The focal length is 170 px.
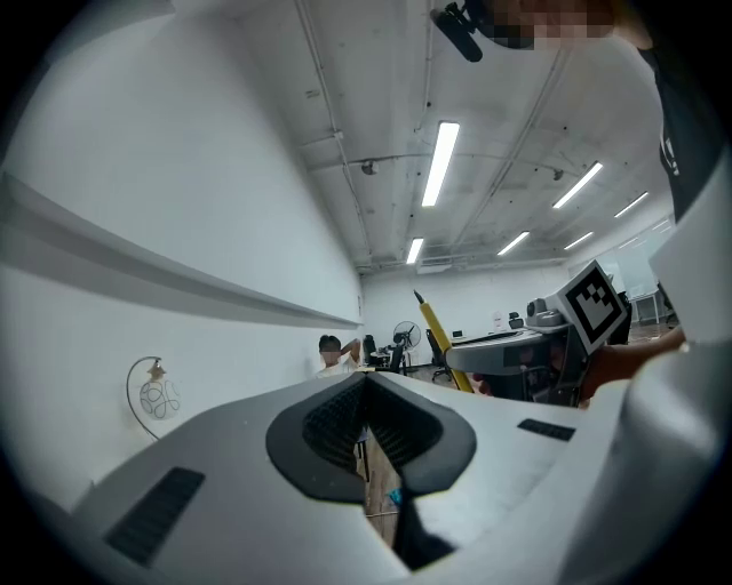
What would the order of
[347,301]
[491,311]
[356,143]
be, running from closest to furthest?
[356,143], [347,301], [491,311]

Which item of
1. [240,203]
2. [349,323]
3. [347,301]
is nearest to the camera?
[240,203]

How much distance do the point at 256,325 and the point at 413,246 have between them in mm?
3066

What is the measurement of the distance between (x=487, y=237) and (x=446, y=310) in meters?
2.337

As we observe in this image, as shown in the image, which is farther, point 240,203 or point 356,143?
point 356,143

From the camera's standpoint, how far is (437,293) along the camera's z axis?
4.719 m

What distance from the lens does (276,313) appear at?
48.75 inches

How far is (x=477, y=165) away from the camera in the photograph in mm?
2033

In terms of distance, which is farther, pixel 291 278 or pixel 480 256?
pixel 480 256

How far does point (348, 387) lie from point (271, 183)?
1401 millimetres

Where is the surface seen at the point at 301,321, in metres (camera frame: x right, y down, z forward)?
(-0.619, 0.322, 1.624)

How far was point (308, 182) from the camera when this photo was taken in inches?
68.40

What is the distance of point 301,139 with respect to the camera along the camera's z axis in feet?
4.510

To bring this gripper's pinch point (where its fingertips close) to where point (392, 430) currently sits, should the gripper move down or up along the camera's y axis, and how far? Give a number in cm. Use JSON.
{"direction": "down", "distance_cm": 2.0}

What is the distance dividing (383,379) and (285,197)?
1524mm

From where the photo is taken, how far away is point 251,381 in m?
0.853

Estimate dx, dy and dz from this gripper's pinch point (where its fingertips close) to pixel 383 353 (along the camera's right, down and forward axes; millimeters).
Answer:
(421, 1390, 3583)

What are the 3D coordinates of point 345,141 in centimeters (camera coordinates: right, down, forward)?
(-20.0, -160.9, 152.9)

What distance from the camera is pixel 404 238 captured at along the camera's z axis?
3797 millimetres

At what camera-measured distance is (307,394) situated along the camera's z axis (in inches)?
2.78

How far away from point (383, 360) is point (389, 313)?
1.506m

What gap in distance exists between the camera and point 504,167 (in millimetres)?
1961

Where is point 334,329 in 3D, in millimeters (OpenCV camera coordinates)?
(-464, 633, 2616)

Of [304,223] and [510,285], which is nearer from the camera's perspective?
[304,223]

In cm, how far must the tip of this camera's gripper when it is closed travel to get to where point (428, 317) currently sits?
11.4

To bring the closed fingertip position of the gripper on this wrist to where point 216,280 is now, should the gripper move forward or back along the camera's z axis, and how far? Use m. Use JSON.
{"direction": "forward", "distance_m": 0.510}

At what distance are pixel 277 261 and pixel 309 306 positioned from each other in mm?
554
